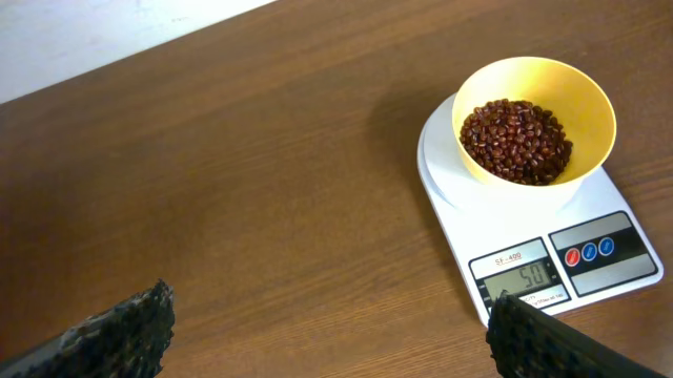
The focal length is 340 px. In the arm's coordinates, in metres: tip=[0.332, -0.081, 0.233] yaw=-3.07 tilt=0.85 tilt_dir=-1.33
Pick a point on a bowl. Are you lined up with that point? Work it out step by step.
Bowl: at (589, 117)
Where the gripper would land if lowered straight down: (384, 321)
Gap right in the picture ~ 0.180 m
Gap up in the picture ~ 0.157 m
Picture right, in the arm's axes = (cos(yaw), sin(yaw)) = (cos(-3.07), sin(-3.07)) = (-0.997, -0.072)
Picture up, in the arm's axes = (-sin(yaw), cos(yaw)) = (0.072, -0.997)
Move = gap right * picture right + gap up * picture up = 0.180 * (-0.997, -0.072) + 0.157 * (0.072, -0.997) = (-0.168, -0.169) m
Target = tip + move = (0.332, -0.081) + (-0.168, -0.169) = (0.164, -0.250) m
Distance to move = sqrt((-0.168)**2 + (-0.169)**2) = 0.238 m
Lined up (within 0.02 m)? 0.238 >= 0.02, so no
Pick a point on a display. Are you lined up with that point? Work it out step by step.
Display: at (521, 275)
Where the gripper would land if lowered straight down: (384, 321)
Gap right in the picture ~ 0.119 m
Gap up in the picture ~ 0.037 m
Picture right, in the arm's axes = (cos(yaw), sin(yaw)) = (cos(-3.07), sin(-3.07)) = (-0.997, -0.072)
Picture up, in the arm's axes = (-sin(yaw), cos(yaw)) = (0.072, -0.997)
Move = gap right * picture right + gap up * picture up = 0.119 * (-0.997, -0.072) + 0.037 * (0.072, -0.997) = (-0.116, -0.045) m
Target = tip + move = (0.332, -0.081) + (-0.116, -0.045) = (0.216, -0.126) m
Distance to move = sqrt((-0.116)**2 + (-0.045)**2) = 0.124 m
Lined up (within 0.02 m)? 0.124 >= 0.02, so no
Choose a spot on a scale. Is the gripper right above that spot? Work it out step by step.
Scale: at (620, 264)
Where the gripper would land if lowered straight down: (384, 321)
Gap right in the picture ~ 0.200 m
Gap up in the picture ~ 0.045 m
Picture right, in the arm's axes = (cos(yaw), sin(yaw)) = (cos(-3.07), sin(-3.07)) = (-0.997, -0.072)
Picture up, in the arm's axes = (-sin(yaw), cos(yaw)) = (0.072, -0.997)
Move = gap right * picture right + gap up * picture up = 0.200 * (-0.997, -0.072) + 0.045 * (0.072, -0.997) = (-0.196, -0.059) m
Target = tip + move = (0.332, -0.081) + (-0.196, -0.059) = (0.136, -0.140) m
Distance to move = sqrt((-0.196)**2 + (-0.059)**2) = 0.205 m
Lined up (within 0.02 m)? 0.205 >= 0.02, so no
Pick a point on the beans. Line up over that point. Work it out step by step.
Beans: at (515, 142)
Where the gripper would land if lowered straight down: (384, 321)
Gap right in the picture ~ 0.125 m
Gap up in the picture ~ 0.146 m
Picture right, in the arm's axes = (cos(yaw), sin(yaw)) = (cos(-3.07), sin(-3.07)) = (-0.997, -0.072)
Picture up, in the arm's axes = (-sin(yaw), cos(yaw)) = (0.072, -0.997)
Move = gap right * picture right + gap up * picture up = 0.125 * (-0.997, -0.072) + 0.146 * (0.072, -0.997) = (-0.114, -0.155) m
Target = tip + move = (0.332, -0.081) + (-0.114, -0.155) = (0.218, -0.236) m
Distance to move = sqrt((-0.114)**2 + (-0.155)**2) = 0.192 m
Lined up before the move (within 0.02 m)? 0.192 >= 0.02, so no
